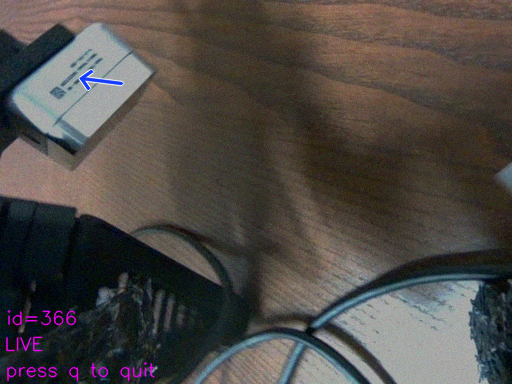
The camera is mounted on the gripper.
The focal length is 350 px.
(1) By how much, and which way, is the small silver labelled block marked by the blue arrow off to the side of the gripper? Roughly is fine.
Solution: Left by 75 mm.
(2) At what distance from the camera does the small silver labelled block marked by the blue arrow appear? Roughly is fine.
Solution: Roughly 114 mm.
